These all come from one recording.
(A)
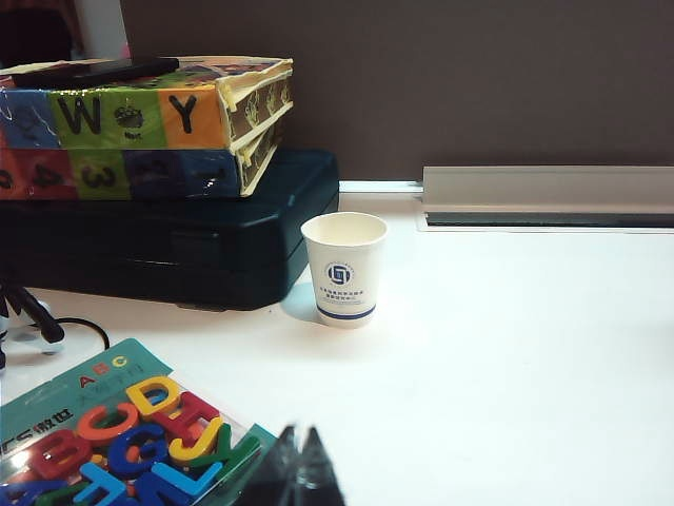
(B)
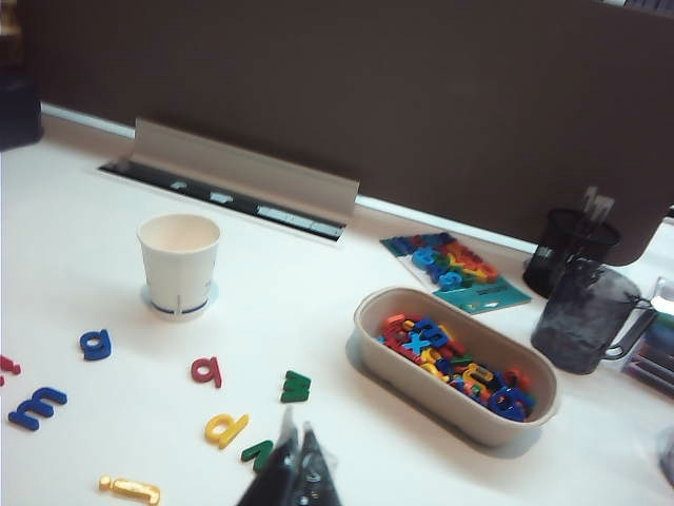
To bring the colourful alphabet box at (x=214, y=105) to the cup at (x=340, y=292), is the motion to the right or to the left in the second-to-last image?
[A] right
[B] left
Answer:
A
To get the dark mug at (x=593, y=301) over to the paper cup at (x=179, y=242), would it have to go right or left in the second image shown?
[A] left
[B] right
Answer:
A
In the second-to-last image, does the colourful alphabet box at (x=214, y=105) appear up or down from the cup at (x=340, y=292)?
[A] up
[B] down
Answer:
A
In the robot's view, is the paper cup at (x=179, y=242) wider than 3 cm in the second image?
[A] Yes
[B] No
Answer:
A
